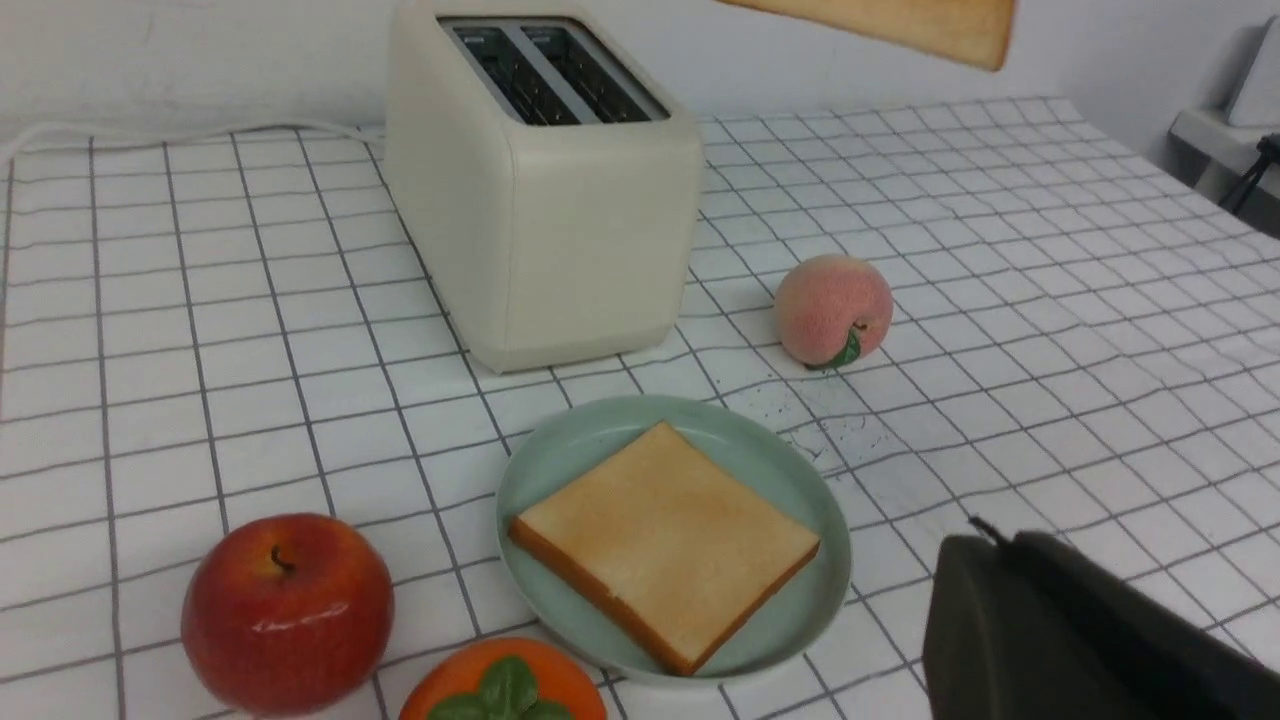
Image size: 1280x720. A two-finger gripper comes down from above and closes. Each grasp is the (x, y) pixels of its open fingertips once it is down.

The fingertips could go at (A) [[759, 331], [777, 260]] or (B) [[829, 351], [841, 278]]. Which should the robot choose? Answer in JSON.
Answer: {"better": "B", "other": "slips"}

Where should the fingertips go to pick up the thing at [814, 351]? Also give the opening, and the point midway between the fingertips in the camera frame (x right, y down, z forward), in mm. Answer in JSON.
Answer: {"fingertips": [[771, 281], [900, 321]], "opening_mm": 88, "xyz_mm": [127, -47, 603]}

